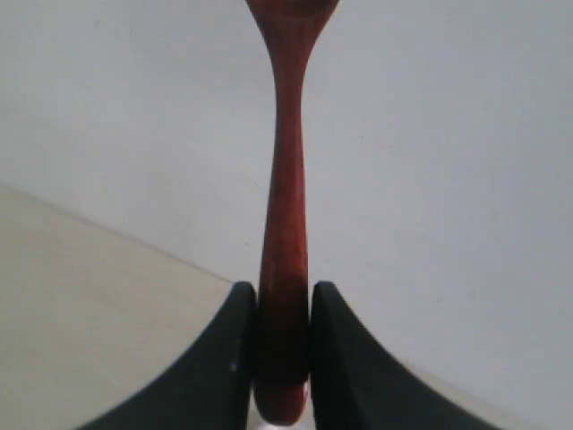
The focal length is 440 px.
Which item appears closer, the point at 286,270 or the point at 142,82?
the point at 286,270

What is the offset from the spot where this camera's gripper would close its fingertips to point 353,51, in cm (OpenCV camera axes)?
(5.9, -15.4, 25.6)

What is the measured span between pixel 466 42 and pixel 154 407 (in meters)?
0.353

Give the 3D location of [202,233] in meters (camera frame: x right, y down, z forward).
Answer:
(-0.101, 0.046, 0.543)

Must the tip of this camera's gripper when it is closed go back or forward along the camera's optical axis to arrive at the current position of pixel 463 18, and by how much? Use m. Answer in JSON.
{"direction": "forward", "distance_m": 0.214}

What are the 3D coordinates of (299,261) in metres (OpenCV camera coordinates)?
(0.004, 0.015, 0.105)

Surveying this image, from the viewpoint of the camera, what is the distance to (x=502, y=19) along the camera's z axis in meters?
0.326

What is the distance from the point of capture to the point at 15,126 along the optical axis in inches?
22.14

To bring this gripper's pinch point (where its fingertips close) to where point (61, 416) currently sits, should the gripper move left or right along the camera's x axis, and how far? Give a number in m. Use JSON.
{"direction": "left", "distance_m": 0.188}

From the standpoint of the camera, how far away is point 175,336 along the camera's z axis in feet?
1.567

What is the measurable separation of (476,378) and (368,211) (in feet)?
0.774

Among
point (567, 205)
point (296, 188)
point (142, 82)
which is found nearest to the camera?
point (296, 188)

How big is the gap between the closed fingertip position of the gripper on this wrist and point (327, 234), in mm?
365

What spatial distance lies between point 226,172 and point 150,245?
0.567 ft

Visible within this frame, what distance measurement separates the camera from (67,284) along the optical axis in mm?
494

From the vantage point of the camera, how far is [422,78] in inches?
14.50

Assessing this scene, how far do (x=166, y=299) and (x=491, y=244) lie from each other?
1.161 feet

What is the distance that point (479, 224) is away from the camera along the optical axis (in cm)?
41.3

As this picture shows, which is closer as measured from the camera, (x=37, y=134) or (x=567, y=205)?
(x=567, y=205)

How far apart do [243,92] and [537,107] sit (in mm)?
255

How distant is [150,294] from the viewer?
0.516 metres

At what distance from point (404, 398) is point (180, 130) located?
0.446 metres

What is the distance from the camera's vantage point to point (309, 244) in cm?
49.7

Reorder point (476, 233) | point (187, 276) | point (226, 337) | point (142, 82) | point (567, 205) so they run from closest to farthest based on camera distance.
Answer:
point (226, 337) → point (567, 205) → point (476, 233) → point (142, 82) → point (187, 276)

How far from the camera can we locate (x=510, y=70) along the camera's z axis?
341 millimetres

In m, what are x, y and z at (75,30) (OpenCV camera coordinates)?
(-0.217, -0.171, 0.462)

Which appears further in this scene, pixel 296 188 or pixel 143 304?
pixel 143 304
